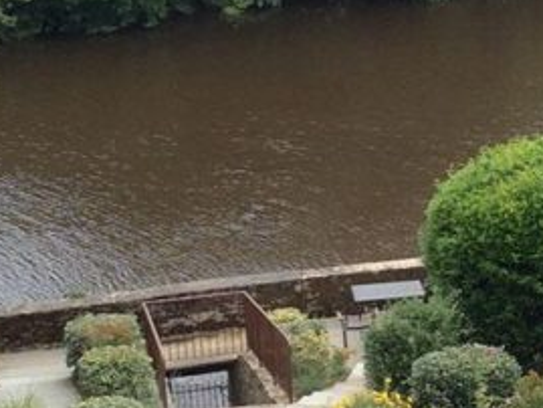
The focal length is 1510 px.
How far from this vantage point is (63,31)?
3904cm

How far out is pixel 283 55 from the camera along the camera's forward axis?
1441 inches

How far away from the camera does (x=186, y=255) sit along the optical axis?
82.3 ft

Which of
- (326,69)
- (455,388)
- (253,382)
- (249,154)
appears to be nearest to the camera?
(455,388)

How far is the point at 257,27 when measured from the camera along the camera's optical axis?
39.3 metres

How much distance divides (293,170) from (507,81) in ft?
23.3

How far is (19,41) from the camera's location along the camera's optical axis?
38.7 meters

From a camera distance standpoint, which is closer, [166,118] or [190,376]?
[190,376]

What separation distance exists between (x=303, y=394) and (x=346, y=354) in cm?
110

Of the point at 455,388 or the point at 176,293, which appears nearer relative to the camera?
the point at 455,388

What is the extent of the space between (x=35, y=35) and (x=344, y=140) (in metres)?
12.0

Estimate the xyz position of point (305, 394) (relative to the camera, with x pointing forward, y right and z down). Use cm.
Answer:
(1524, 35, 193)

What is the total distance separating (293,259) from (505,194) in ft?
35.5

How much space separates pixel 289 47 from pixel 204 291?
1975cm

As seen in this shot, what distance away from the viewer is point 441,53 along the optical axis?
3588cm

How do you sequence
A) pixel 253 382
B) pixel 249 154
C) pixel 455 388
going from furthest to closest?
1. pixel 249 154
2. pixel 253 382
3. pixel 455 388

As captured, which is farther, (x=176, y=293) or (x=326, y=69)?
(x=326, y=69)

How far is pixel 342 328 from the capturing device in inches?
701

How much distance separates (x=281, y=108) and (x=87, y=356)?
1751 cm

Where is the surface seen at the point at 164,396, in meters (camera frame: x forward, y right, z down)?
(15.90, -1.11, 2.02)

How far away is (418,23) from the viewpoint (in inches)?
1532

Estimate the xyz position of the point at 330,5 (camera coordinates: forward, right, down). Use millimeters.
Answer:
(40964, 1589, -5386)

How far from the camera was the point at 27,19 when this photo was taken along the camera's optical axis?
38792 millimetres
